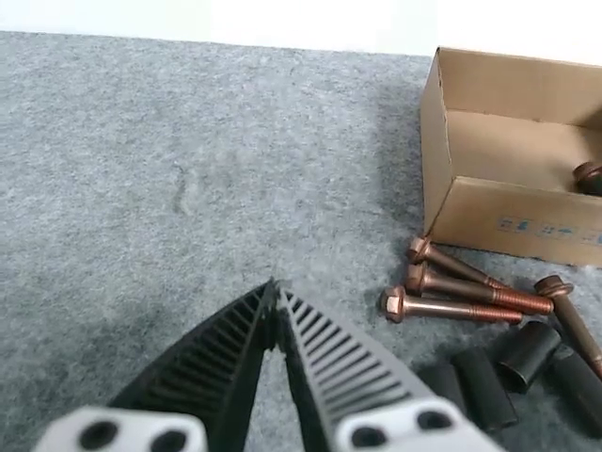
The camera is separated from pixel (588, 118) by 33.3 cm.
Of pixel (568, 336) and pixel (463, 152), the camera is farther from pixel (463, 152).
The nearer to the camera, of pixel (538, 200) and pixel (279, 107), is pixel (538, 200).
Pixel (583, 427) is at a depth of 19.3 cm.
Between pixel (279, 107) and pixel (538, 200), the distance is 20.7 cm.
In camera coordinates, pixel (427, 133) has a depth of 30.3 cm.
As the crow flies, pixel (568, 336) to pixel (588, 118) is 20.3 cm.
